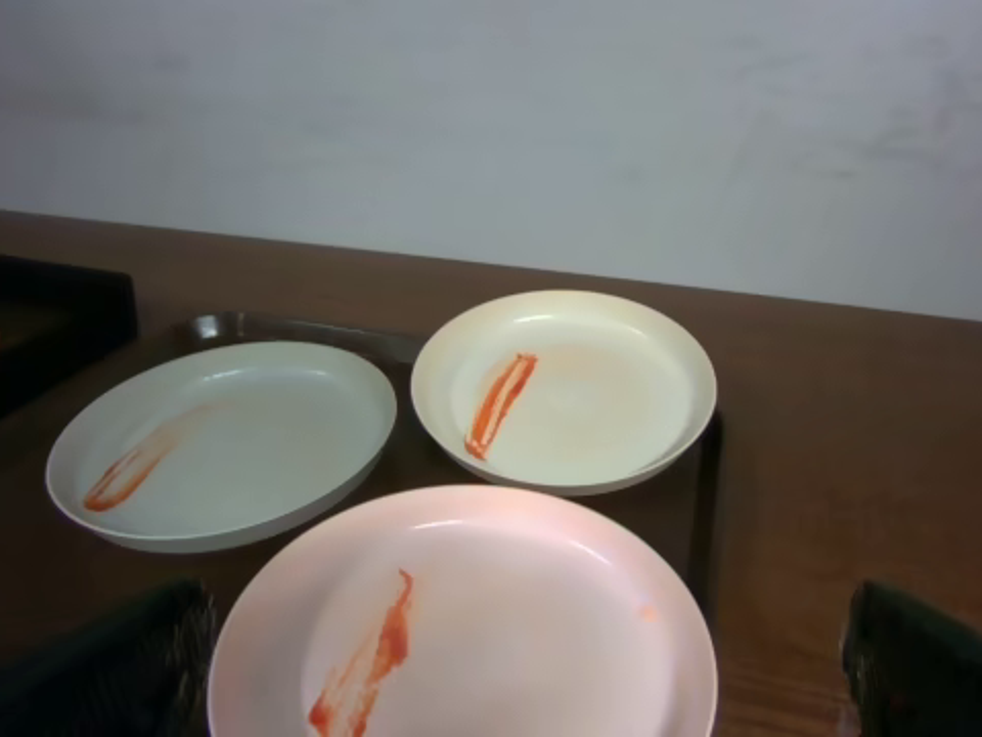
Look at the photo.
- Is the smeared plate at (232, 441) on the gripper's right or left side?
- Left.
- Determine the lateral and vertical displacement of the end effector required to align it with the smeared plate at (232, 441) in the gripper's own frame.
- 0.177 m left; 0.135 m down.
